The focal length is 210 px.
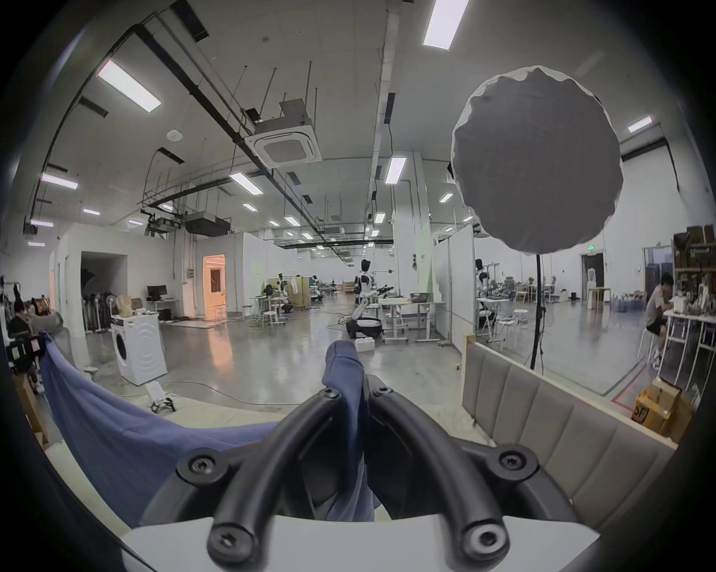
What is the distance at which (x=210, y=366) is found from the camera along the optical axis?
259.9 centimetres

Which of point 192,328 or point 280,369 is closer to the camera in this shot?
point 280,369

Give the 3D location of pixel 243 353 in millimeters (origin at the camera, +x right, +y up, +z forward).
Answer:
(-2038, -1195, 3307)

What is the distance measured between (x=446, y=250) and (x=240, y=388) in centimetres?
366.4

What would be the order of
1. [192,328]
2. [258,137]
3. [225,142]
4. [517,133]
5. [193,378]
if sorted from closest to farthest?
[517,133] → [193,378] → [258,137] → [225,142] → [192,328]

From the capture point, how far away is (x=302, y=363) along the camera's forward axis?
2.983m

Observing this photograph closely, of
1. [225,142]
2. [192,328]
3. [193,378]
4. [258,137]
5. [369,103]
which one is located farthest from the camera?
[192,328]

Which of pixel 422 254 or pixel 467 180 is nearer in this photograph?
pixel 467 180

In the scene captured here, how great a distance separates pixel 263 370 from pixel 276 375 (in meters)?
0.283

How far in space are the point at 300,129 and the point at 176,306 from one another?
704.5cm

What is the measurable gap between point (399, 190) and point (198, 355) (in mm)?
6601

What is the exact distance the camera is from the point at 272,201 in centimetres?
694.0

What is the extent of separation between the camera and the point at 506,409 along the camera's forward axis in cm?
56.8

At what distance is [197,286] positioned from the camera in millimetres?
6276

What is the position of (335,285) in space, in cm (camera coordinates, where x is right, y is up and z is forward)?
(-79.0, 5.1, 719.9)

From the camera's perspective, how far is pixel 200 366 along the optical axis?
8.271 feet

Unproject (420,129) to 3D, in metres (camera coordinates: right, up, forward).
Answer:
(1.643, 4.190, 4.471)

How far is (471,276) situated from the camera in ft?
7.877

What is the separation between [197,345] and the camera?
350.8cm

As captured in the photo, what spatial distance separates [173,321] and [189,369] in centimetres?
471.4

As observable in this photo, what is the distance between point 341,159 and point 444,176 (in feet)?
11.399

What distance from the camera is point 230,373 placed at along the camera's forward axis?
2.440 m

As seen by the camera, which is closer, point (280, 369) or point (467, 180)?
point (467, 180)
